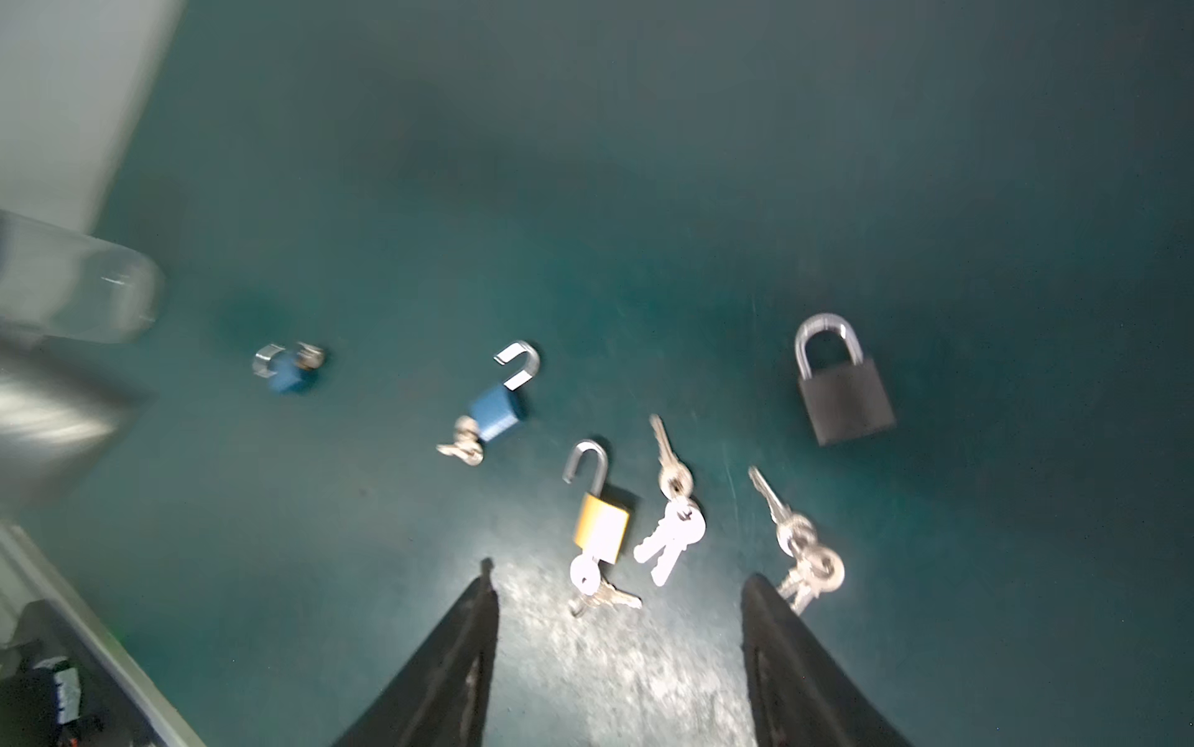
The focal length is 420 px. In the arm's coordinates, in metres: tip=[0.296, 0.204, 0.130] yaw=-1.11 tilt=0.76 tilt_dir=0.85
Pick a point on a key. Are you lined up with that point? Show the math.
Key: pixel (673, 475)
Where the gripper would land if lowered vertically: (698, 524)
Offset right in the picture ≈ -0.012 m
Offset up in the picture ≈ 0.021 m
Picture right, in the arm's axes = (cos(yaw), sin(yaw)) = (cos(-1.11), sin(-1.11)) = (0.445, -0.896)
Picture up, in the arm's axes = (-sin(yaw), cos(yaw)) = (0.896, 0.445)
Move = offset right * picture right + offset up * picture up = -0.012 * (0.445, -0.896) + 0.021 * (0.896, 0.445) = (0.013, 0.020) m
Target = tip + move = (0.296, 0.204) + (0.013, 0.020) = (0.309, 0.224) m
Distance to move = sqrt(0.013^2 + 0.020^2) = 0.024 m
Lined up (within 0.02 m)? 0.024 >= 0.02, so no
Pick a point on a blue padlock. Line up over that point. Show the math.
Blue padlock: pixel (283, 366)
Where the gripper would land if lowered vertically: (698, 524)
Offset right in the picture ≈ -0.295 m
Offset up in the picture ≈ 0.093 m
Picture right, in the arm's axes = (cos(yaw), sin(yaw)) = (cos(-1.11), sin(-1.11)) = (0.445, -0.896)
Picture up, in the arm's axes = (-sin(yaw), cos(yaw)) = (0.896, 0.445)
Move = offset right * picture right + offset up * picture up = -0.295 * (0.445, -0.896) + 0.093 * (0.896, 0.445) = (-0.048, 0.306) m
Target = tip + move = (0.296, 0.204) + (-0.048, 0.306) = (0.248, 0.510) m
Distance to move = sqrt((-0.048)^2 + 0.306^2) = 0.310 m
Lined up already (within 0.02 m)? 0.310 >= 0.02, so no
